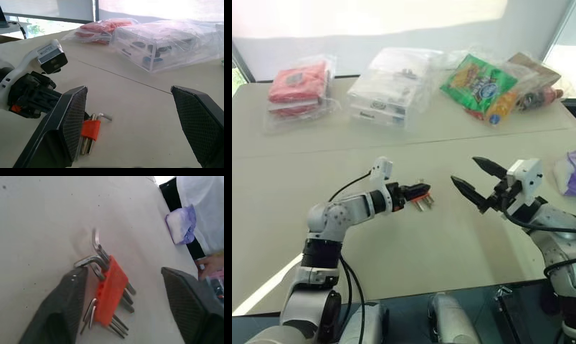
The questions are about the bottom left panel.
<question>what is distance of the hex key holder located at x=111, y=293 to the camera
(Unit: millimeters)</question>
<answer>108 mm</answer>
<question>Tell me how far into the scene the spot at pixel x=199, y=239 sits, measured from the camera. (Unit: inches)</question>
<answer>23.7 in</answer>
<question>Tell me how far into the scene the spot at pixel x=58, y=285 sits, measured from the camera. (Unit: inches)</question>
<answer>3.0 in</answer>
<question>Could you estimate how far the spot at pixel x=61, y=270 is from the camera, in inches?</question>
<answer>3.4 in</answer>
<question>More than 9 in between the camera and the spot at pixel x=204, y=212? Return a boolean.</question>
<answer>True</answer>
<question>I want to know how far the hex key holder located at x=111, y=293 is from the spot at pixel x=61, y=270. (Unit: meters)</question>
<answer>0.043 m</answer>
